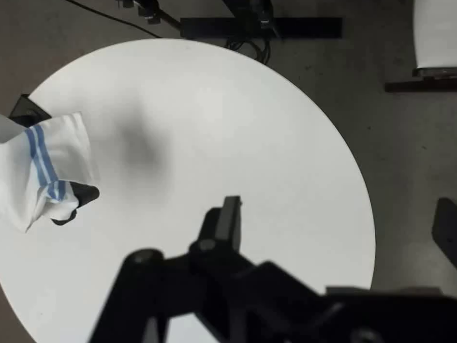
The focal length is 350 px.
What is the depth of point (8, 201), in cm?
51.2
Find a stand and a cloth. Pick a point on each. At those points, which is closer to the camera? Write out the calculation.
Stand: at (85, 193), depth ≈ 57.5 cm
Cloth: at (8, 169), depth ≈ 51.9 cm
Comparison: 51.9 < 57.5
Closer to the camera: cloth
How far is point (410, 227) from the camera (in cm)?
145.4
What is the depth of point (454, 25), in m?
0.856
